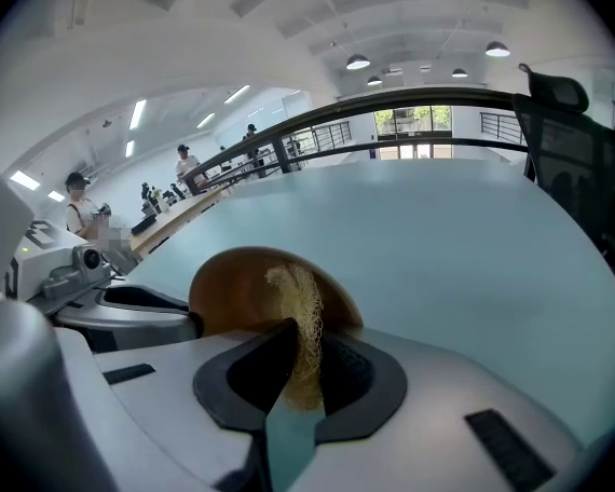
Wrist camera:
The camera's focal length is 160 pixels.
Input: What's the distance between the surface at 313,288 and the surface at 295,105?
Output: approx. 242.3 inches
Input: Which lies at the greater depth: the surface at 311,300 or the surface at 260,294?
Output: the surface at 260,294
Input: Along the optical axis, what's the offset from the surface at 313,288 to the surface at 340,142?
Output: approx. 206.0 inches
Input: How far off is the surface at 260,294 from the surface at 364,290?
Output: approx. 4.8 inches
Input: Which one is deeper in the image, the surface at 249,203 or the surface at 364,290?
Output: the surface at 249,203
